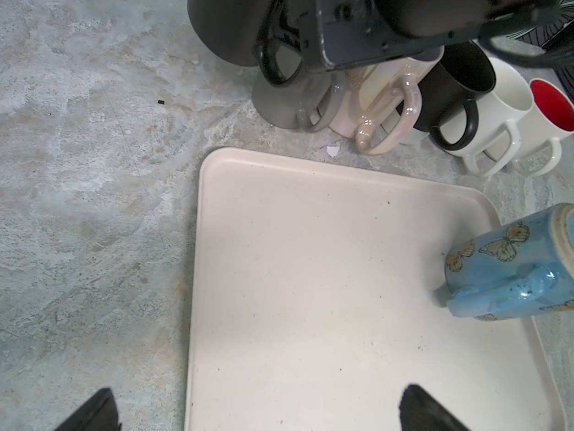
Now find how far pixel (219, 161) is from the blue butterfly mug @ (528, 263). Answer in mm. Approx. 299 millimeters
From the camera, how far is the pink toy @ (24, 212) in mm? This photo doesn't show any pink toy.
Can you see a grey mug? (yes/no) Yes
